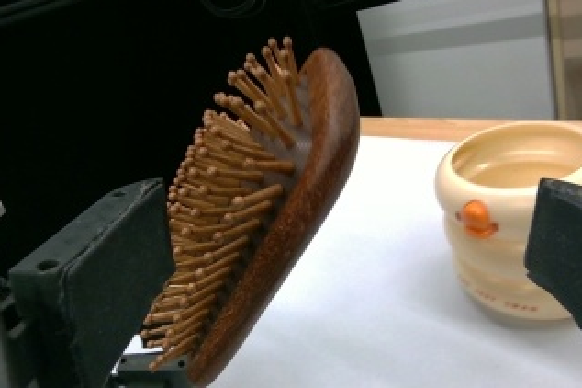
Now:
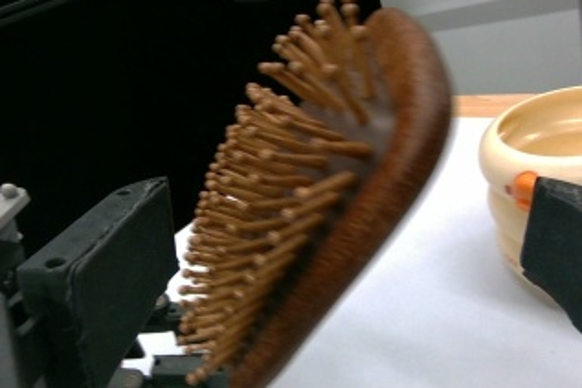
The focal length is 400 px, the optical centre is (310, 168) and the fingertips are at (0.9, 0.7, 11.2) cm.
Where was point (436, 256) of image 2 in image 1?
[398, 274]
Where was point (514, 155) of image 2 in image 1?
[464, 184]
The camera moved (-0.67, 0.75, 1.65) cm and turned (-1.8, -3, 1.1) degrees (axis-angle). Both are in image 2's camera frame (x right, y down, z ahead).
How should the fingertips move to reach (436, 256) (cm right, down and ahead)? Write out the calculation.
Match in image 1: (398, 274)
Lens distortion: small
With the camera's turn undone = (398, 274) rotated by (1.8, 3, -1.1) degrees = (421, 260)
Disparity in x = 421 - 436 = -15 px
Pixels from centre = 421 - 310 = 111 px
Depth = (focal length * move right - pixels from centre * move ahead) / disparity = (400 * (-0.67) - 111 * 1.65) / (-15) = (-268 - 183.15) / (-15) = -451.15 / (-15) = 30.1 cm
Right of the camera = (x - centre x) * depth / focal length = (436 - 310) * 30.1 / 400 = 9.5 cm
Down from the camera = (y - centre y) * depth / focal length = (256 - 168) * 30.1 / 400 = 6.6 cm
Offset = (right, down, depth) - fingertips = (9.5, 6.6, 30.1) - (0.9, 0.7, 11.2) = (8.6, 5.9, 18.9) cm
Between the fingers? no
